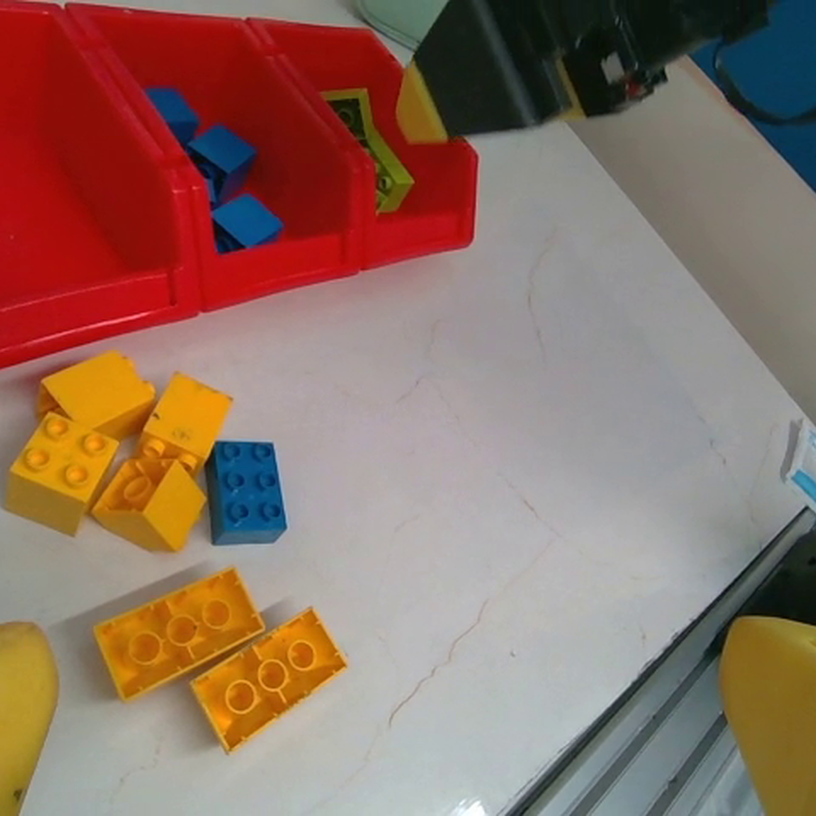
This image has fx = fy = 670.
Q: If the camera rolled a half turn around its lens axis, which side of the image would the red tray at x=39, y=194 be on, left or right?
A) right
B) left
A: A) right
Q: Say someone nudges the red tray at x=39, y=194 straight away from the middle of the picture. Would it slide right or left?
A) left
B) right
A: A) left
